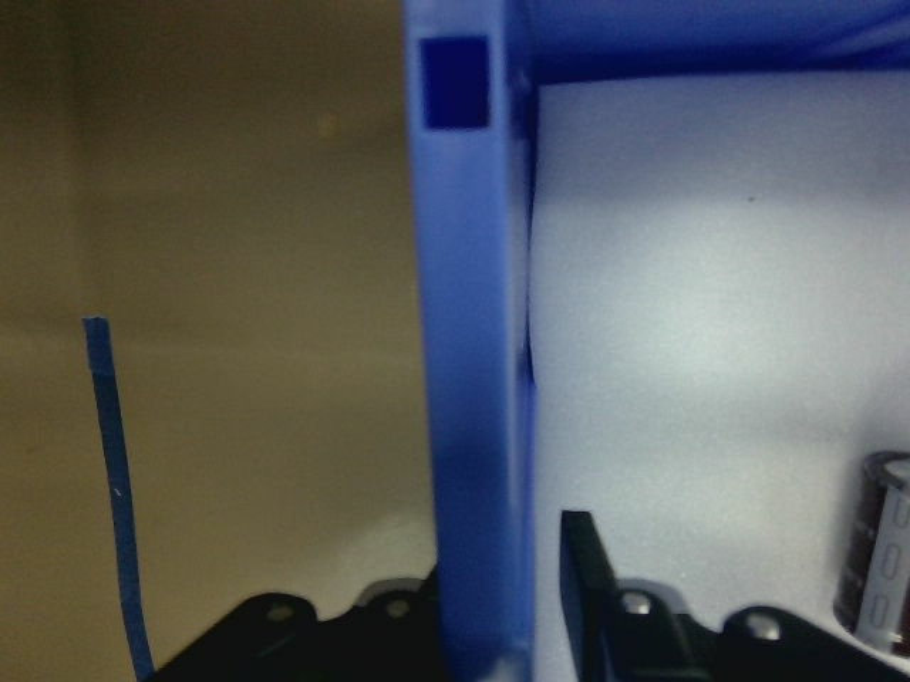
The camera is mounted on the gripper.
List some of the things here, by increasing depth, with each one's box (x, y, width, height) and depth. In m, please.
black silver cylinder: [835, 452, 75, 204], 0.207 m
blue tape strip: [82, 317, 72, 365], 0.248 m

